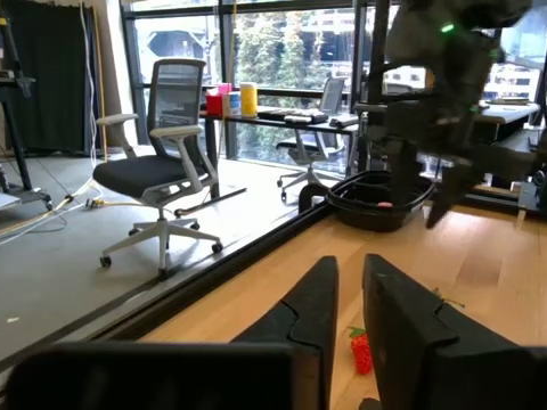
Q: What planar move lines the claw up with the small red strawberry, no forward motion?
A: Centering the claw on the small red strawberry means moving it 0.9 inches to the right and 6.5 inches down.
Q: how much further does the gripper need to advance to be level with the small red strawberry
A: To be level with the small red strawberry, the gripper must still advance 6.0 inches.
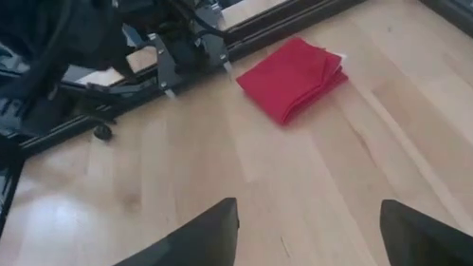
Q: how much further does the gripper need to advance to be level with the red cloth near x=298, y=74
A: To be level with the red cloth, the gripper must still advance 13.3 inches.
